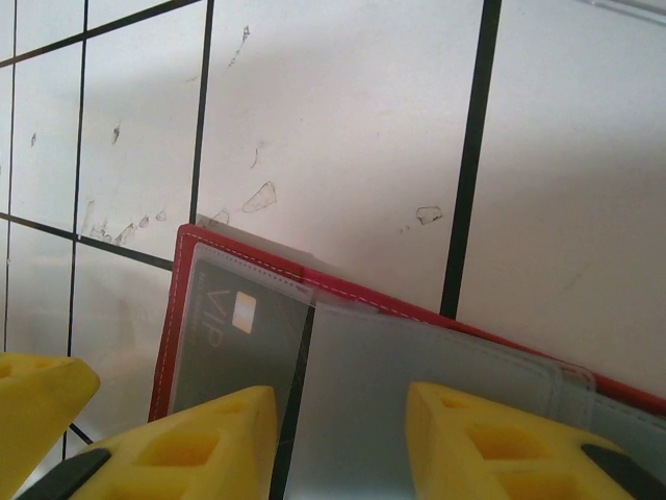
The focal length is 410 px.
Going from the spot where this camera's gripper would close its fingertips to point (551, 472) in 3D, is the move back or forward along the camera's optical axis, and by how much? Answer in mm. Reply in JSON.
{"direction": "back", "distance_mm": 36}

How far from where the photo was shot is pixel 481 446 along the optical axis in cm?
7.1

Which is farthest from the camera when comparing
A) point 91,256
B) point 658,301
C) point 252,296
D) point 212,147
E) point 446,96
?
point 91,256

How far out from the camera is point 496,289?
0.088m

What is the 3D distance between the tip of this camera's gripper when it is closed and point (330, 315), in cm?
2.3

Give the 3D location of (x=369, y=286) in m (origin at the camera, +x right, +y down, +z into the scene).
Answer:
(0.010, 0.008, 0.107)

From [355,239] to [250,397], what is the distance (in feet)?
0.158

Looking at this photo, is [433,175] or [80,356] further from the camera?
[80,356]

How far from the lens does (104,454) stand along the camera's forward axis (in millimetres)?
63

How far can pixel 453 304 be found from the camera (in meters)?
0.094

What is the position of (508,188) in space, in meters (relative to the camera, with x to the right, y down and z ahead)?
(0.037, -0.014, 0.087)

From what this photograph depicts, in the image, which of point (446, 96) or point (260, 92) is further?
point (260, 92)

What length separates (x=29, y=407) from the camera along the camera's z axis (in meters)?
0.145

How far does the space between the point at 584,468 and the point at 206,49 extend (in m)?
0.157

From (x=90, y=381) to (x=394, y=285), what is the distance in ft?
0.417

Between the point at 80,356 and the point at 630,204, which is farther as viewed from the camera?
the point at 80,356

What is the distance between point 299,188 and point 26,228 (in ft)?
0.730

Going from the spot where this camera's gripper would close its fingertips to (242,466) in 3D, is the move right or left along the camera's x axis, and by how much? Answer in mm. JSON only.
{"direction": "left", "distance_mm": 16}

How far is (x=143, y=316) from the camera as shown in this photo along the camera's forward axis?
0.173 meters

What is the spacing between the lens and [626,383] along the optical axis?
75 mm

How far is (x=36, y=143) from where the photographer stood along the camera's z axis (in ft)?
0.784

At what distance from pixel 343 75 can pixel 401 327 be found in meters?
0.068

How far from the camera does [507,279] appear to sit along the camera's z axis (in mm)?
87

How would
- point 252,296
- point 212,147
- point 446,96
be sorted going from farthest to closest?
1. point 212,147
2. point 252,296
3. point 446,96

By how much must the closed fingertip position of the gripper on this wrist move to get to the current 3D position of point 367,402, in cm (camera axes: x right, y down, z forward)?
(0.7, 0.2, 0.8)

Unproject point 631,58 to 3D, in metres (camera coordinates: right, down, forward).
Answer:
(0.054, -0.035, 0.074)

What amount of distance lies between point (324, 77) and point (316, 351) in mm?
75
